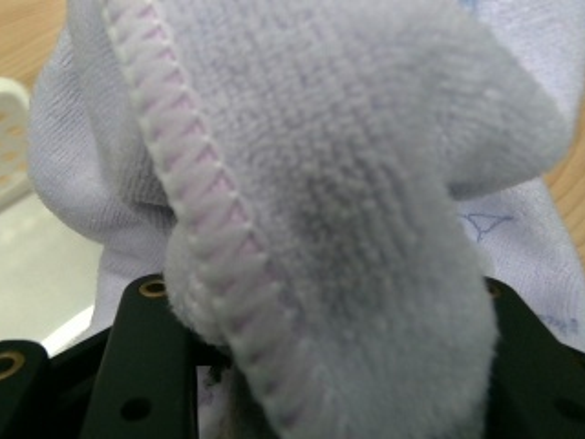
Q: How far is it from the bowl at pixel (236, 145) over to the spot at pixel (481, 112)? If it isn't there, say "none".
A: none
